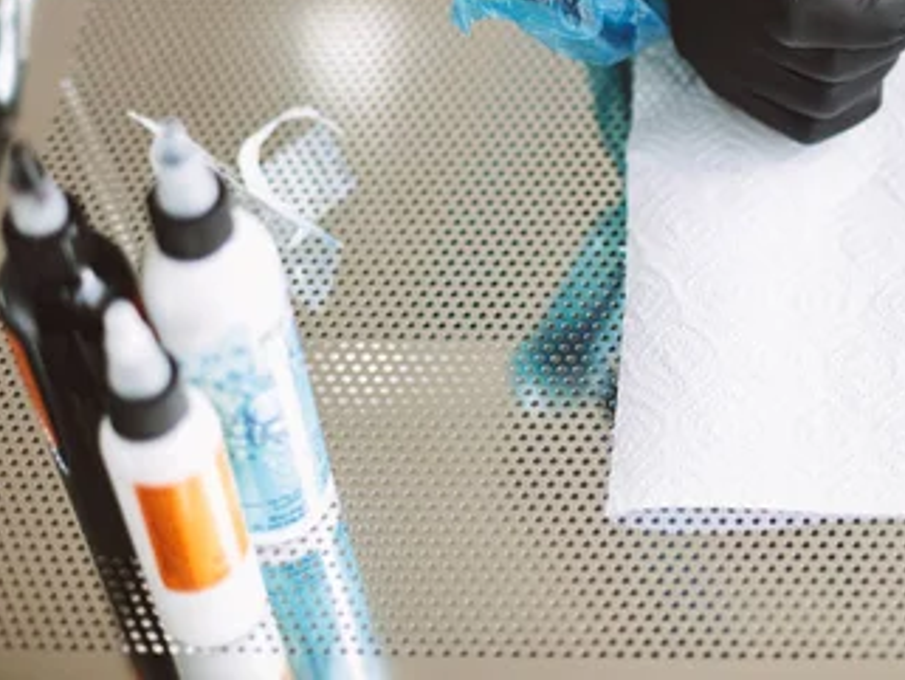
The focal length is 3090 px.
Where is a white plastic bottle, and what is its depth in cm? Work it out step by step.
Location: (238, 337)
Edge pixels: (164, 128), (300, 534)
Size in the image = sqrt((300 - 164)**2 + (534 - 128)**2) = 428 px
Real size ~ 13.1 cm
Depth = focal length * real size / size in the image = 3090 * 13.1 / 428 = 94.6 cm
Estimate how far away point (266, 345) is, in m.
0.953
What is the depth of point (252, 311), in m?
0.943
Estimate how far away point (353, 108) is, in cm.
116.3
